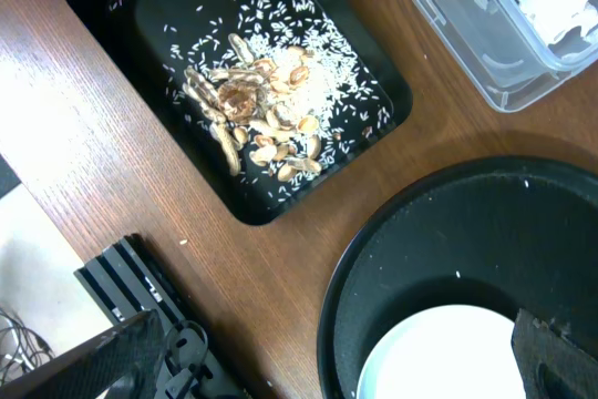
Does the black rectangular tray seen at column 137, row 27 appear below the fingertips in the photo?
no
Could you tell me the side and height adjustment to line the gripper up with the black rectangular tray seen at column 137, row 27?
7.7 inches left, then 2.8 inches up
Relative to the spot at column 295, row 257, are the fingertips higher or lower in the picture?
lower
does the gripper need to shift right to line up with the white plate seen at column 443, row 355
yes
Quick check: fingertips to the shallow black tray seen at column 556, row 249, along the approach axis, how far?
9.0 inches
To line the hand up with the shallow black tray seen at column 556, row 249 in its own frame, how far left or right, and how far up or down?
8.4 inches right, then 5.1 inches down
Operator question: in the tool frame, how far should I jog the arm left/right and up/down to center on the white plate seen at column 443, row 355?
4.0 inches right, then 8.8 inches down
